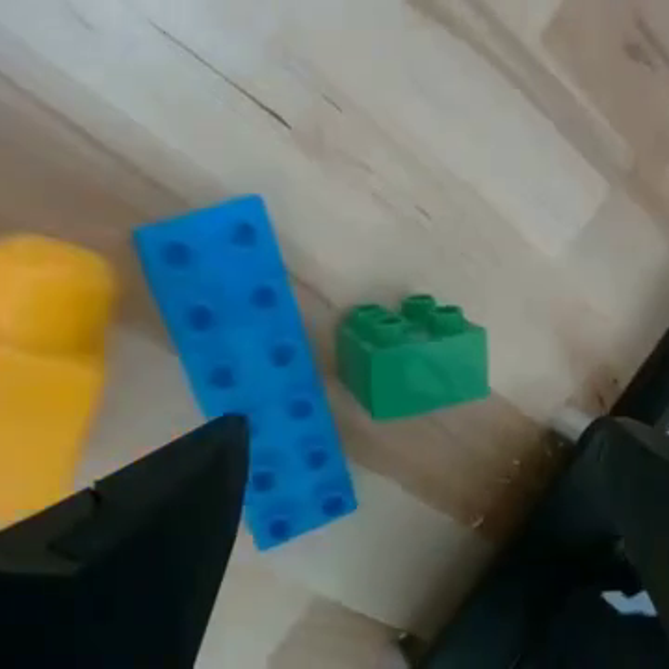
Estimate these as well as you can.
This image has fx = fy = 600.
If the arm must stay on the far side of the blue brick located at (209,251) from the small green brick located at (411,350), which side of the blue brick located at (209,251) should it be on, right or left? Answer: left
Ignoring the half of the frame that the blue brick located at (209,251) is missing from, which half remains to look at, right or left? Answer: left
